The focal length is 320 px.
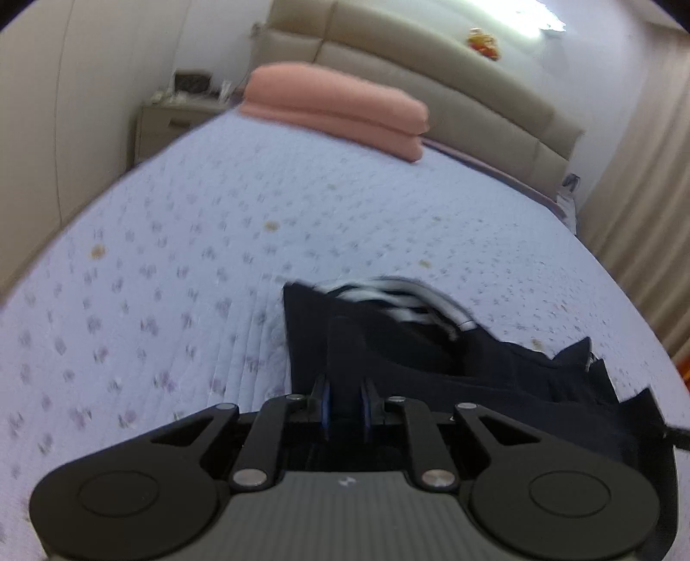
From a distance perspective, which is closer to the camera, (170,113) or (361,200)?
(361,200)

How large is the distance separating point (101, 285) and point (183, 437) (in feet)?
0.850

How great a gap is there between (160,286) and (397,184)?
0.634 metres

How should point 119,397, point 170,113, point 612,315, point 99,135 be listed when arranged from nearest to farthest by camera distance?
1. point 119,397
2. point 612,315
3. point 99,135
4. point 170,113

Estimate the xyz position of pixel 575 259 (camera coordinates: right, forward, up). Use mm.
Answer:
(848, 964, 176)

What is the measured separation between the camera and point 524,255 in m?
0.715

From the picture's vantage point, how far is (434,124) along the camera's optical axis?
54.95 inches

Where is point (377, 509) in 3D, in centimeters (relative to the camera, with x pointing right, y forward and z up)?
(0.6, 5.2, -3.8)

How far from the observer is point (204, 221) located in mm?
374

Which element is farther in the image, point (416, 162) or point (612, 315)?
point (416, 162)

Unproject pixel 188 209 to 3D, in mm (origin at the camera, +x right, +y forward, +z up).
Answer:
(-209, 382, 130)

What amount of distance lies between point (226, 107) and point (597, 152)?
2.456 metres

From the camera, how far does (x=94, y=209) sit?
1.060 ft

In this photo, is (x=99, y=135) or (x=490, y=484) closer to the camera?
(x=490, y=484)

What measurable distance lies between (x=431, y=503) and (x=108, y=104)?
61.84 inches

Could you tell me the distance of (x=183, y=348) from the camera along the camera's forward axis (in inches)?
9.35

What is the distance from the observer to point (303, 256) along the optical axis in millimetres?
385

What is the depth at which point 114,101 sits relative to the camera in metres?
0.905

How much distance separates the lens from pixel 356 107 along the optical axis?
35.45 inches

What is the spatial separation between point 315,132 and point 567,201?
6.738 feet

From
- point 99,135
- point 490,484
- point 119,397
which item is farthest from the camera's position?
point 99,135

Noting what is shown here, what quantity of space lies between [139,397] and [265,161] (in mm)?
534

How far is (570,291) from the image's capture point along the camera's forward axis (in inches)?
26.55
